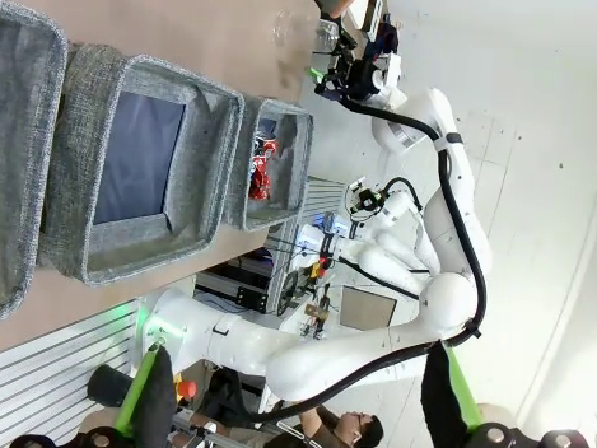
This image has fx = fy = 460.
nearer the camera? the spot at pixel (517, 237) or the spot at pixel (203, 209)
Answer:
The spot at pixel (203, 209)
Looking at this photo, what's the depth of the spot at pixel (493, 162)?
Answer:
Approximately 376.6 cm
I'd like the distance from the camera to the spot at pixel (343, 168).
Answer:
Approximately 412.0 cm
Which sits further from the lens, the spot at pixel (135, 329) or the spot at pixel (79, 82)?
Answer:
The spot at pixel (135, 329)
